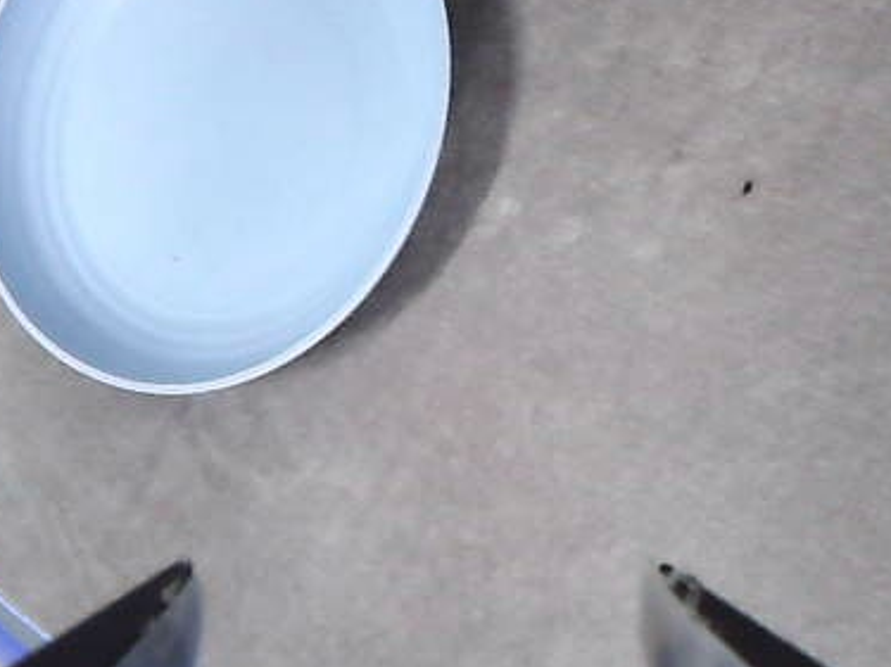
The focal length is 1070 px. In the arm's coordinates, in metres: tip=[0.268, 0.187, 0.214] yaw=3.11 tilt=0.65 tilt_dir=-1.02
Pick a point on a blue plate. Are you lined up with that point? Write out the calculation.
Blue plate: at (212, 103)
Going straight down, the gripper lands at: (691, 572)
Offset right in the image ≈ -0.168 m
Offset up in the image ≈ 0.167 m
Image right, in the arm's axes = (cos(yaw), sin(yaw)) = (cos(3.11), sin(3.11)) = (-1.000, 0.032)
Image up, in the arm's axes = (-sin(yaw), cos(yaw)) = (-0.032, -1.000)
Move = offset right × image right + offset up × image up = -0.168 × (-1.000, 0.032) + 0.167 × (-0.032, -1.000) = (0.163, -0.172) m
Goal = tip + move = (0.268, 0.187) + (0.163, -0.172) = (0.431, 0.015) m
Length of the move = √(0.163² + (-0.172)²) = 0.237 m
Lined up (within 0.02 m)? 0.237 ≥ 0.02, so no
